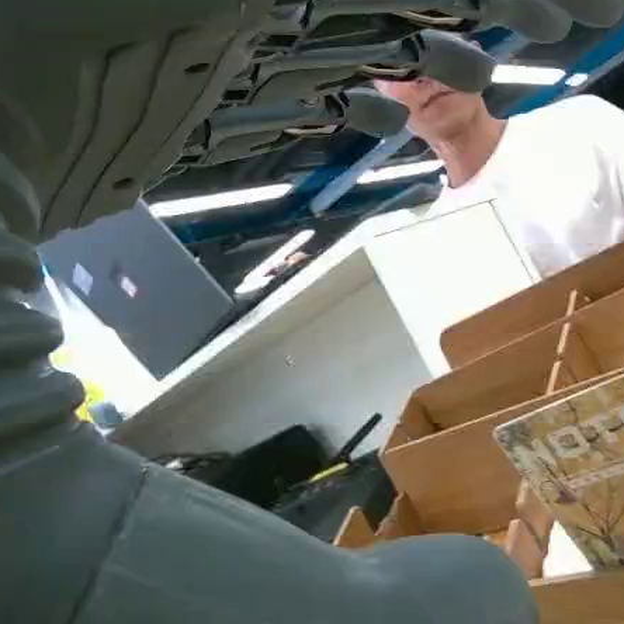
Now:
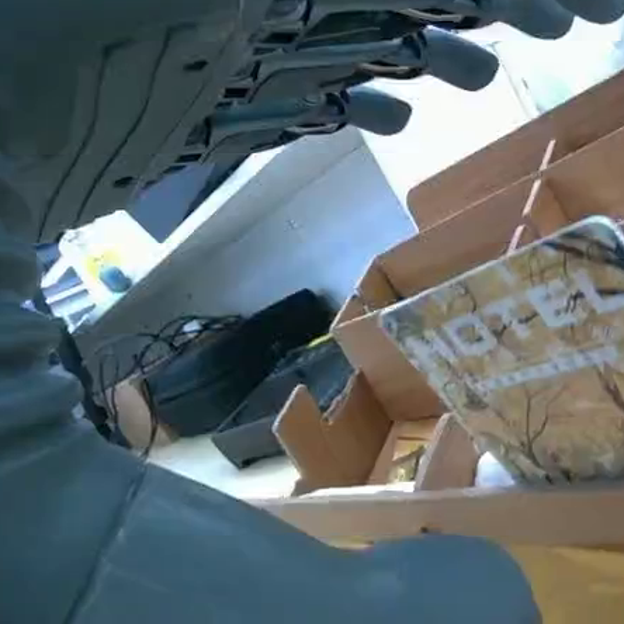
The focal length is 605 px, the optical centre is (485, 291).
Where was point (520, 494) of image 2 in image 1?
[595, 576]
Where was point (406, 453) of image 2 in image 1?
hidden
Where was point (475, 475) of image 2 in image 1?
[542, 571]
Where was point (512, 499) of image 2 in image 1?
[588, 582]
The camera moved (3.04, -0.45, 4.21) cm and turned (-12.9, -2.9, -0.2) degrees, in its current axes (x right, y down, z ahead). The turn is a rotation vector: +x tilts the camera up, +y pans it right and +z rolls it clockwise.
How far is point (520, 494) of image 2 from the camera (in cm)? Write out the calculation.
Match in image 1: (595, 576)
Lens distortion: small
Corrected for the turn = (595, 576) rotated by (12.9, 2.9, 0.2) degrees = (617, 425)
Parallax in x = 617 - 520 = 97 px
Pixels from centre = 617 - 485 = 132 px
Depth = (focal length × move right - pixels from centre × move ahead) / parallax = (605 × 3.04 - 132 × 4.21) / 97 = (1839.2 - 555.72) / 97 = 1283.48 / 97 = 13.2 cm
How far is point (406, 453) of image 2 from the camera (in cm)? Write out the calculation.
Match in image 1: hidden, so can't triangulate
Estimated depth ≈ 24.6 cm
